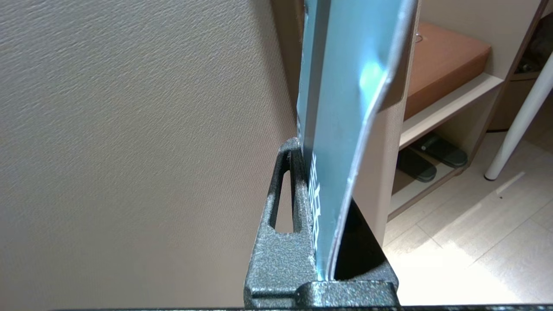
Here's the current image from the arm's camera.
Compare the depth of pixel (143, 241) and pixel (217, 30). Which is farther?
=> pixel (143, 241)
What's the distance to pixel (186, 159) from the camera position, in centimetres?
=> about 16.7 cm
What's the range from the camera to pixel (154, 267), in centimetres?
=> about 21.8 cm
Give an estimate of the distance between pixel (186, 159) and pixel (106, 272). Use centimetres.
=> about 10.9 cm
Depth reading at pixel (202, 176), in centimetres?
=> about 18.1 cm
